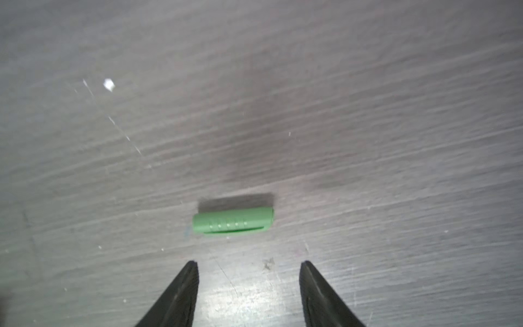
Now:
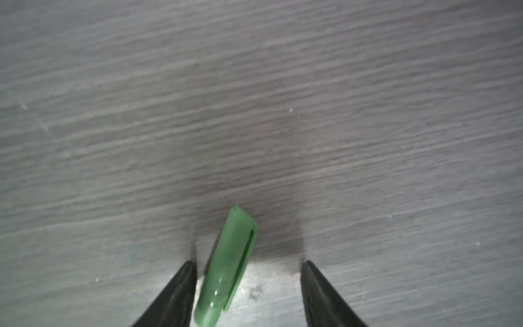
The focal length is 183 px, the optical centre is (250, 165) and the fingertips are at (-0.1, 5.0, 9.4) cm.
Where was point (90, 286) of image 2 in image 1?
[158, 254]
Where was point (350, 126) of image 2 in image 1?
[332, 143]
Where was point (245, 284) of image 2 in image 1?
[261, 257]
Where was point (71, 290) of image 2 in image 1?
[146, 256]
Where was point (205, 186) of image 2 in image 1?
[233, 185]
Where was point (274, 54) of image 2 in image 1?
[277, 98]
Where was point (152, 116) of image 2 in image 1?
[200, 141]
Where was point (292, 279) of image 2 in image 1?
[295, 254]
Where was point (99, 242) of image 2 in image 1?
[165, 223]
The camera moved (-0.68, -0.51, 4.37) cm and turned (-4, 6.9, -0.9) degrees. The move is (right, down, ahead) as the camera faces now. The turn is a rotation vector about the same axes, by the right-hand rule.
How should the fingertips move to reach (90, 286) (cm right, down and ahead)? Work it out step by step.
Match in image 1: (158, 254)
Lens distortion: small
Corrected for the turn = (158, 254) rotated by (4, -6.9, 0.9) degrees = (131, 243)
Parallax in y = 243 - 286 = -43 px
Pixels from centre = 243 - 165 = 78 px
Depth = (focal length * move down - pixels from centre * move ahead) / parallax = (183 * (-0.51) - 78 * 4.37) / (-43) = (-93.33 - 340.86) / (-43) = -434.19 / (-43) = 10.1 cm
Right of the camera ~ -8.8 cm
Down from the camera ~ 6.3 cm
Offset = (right, down, depth) - fingertips = (-8.8, 6.3, 10.1) - (-0.1, 5.0, 9.4) = (-8.7, 1.3, 0.7) cm
Would the fingertips close on that exact spot? no
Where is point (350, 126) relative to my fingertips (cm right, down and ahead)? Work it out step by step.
Match in image 1: (332, 143)
Lens distortion: small
Corrected for the turn = (332, 143) rotated by (4, -6.9, 0.9) degrees = (308, 132)
Parallax in x = 308 - 350 = -42 px
Pixels from centre = 308 - 250 = 58 px
Depth = (focal length * move right - pixels from centre * move ahead) / parallax = (183 * (-0.68) - 58 * 4.37) / (-42) = (-124.44 - 253.46) / (-42) = -377.9 / (-42) = 9.0 cm
Right of the camera = (x - centre x) * depth / focal length = (350 - 250) * 9.0 / 183 = 4.9 cm
Down from the camera = (y - centre y) * depth / focal length = (126 - 165) * 9.0 / 183 = -1.9 cm
Offset = (right, down, depth) - fingertips = (4.9, -1.9, 9.0) - (-0.1, 5.0, 9.4) = (5.0, -6.9, -0.4) cm
Would the fingertips close on that exact spot? no
